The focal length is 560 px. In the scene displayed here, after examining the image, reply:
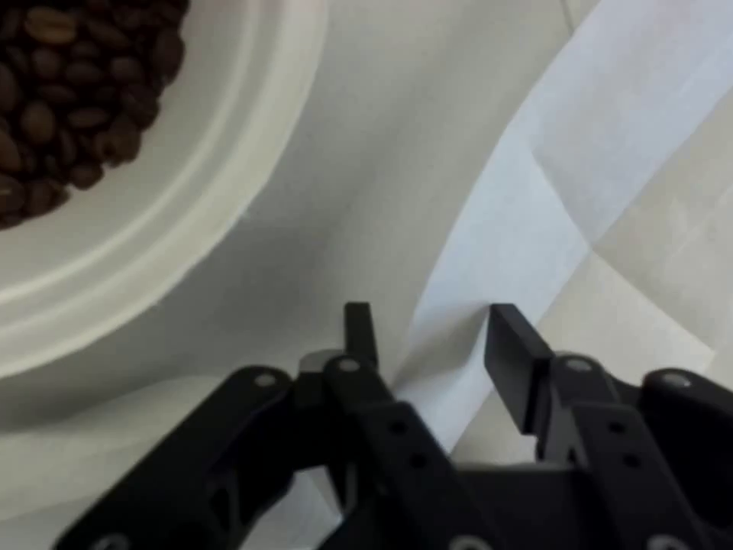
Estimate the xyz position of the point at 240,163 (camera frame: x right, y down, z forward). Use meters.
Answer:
(-0.025, -0.022, 0.110)

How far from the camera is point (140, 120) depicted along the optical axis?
0.436 ft

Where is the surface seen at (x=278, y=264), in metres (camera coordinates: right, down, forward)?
(-0.027, -0.003, 0.166)

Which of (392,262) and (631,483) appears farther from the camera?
(392,262)

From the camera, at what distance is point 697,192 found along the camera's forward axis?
0.207 metres

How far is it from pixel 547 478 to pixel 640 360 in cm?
14.8

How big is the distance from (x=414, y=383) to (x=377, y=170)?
0.218 ft

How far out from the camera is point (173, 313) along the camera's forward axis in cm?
15.9

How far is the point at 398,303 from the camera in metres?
0.183

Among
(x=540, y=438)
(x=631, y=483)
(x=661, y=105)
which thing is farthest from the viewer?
(x=661, y=105)

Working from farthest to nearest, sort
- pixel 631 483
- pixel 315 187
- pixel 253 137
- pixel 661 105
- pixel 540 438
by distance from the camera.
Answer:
pixel 661 105, pixel 315 187, pixel 540 438, pixel 253 137, pixel 631 483

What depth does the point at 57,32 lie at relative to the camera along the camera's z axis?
12.2 centimetres

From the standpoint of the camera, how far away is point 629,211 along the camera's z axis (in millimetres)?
201

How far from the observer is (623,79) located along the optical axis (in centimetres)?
18.4

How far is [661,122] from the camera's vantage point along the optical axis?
193 millimetres

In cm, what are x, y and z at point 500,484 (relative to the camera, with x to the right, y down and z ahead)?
(2.2, 3.4, 9.2)

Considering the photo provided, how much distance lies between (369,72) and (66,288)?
0.100 meters

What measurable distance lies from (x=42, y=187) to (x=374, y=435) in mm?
101

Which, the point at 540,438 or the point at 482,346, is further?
the point at 482,346

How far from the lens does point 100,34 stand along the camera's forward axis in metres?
0.125

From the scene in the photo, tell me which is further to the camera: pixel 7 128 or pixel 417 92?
pixel 417 92

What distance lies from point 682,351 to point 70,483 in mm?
219

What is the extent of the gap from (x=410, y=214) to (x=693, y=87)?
4.11 inches
